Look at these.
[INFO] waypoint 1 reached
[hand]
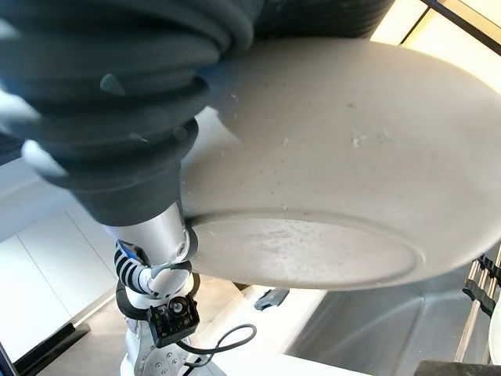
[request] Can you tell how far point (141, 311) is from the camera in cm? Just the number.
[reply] 32.5
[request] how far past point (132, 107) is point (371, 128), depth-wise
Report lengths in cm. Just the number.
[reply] 4.2
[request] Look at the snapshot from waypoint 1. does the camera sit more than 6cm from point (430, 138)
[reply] Yes
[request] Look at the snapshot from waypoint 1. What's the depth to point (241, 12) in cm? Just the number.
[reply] 5.3
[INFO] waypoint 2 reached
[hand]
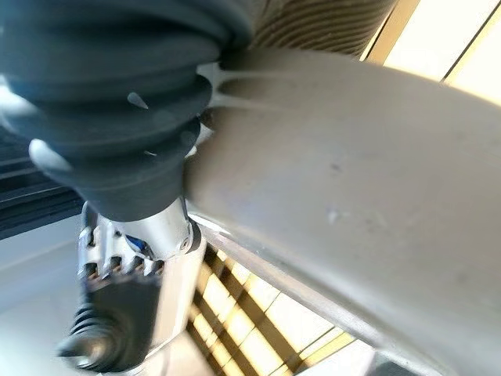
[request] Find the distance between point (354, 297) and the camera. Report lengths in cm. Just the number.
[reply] 10.4
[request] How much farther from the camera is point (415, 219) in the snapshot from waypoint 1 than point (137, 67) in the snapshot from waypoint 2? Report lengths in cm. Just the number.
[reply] 6.9
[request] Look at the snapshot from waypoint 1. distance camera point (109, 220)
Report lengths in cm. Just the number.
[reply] 8.9
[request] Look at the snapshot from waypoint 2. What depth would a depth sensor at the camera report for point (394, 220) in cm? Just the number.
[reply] 9.3
